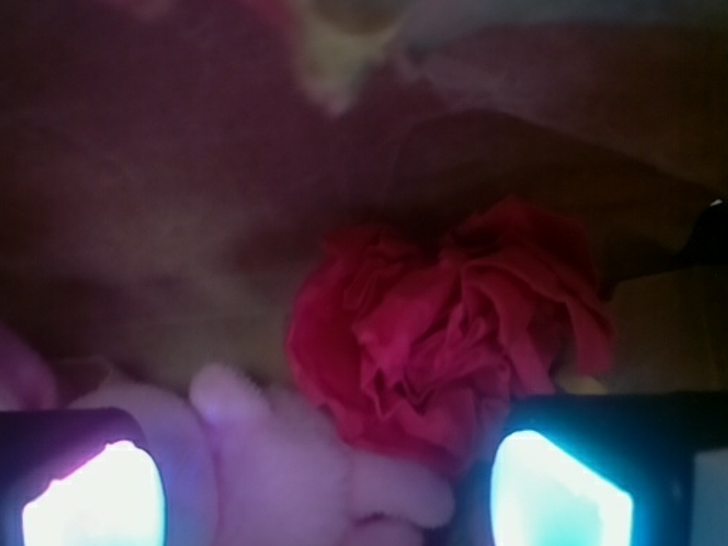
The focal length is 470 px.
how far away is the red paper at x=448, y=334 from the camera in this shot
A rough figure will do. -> The image puts the red paper at x=448, y=334 at a depth of 3 inches.
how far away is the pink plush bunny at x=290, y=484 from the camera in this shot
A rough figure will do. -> The depth of the pink plush bunny at x=290, y=484 is 3 inches.
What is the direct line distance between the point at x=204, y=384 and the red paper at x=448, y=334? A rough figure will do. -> The distance from the point at x=204, y=384 to the red paper at x=448, y=334 is 2 inches.
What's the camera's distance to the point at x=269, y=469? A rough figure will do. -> Relative to the camera, the point at x=269, y=469 sits at a depth of 3 inches.
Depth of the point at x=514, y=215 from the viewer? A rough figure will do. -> Relative to the camera, the point at x=514, y=215 sits at a depth of 4 inches.
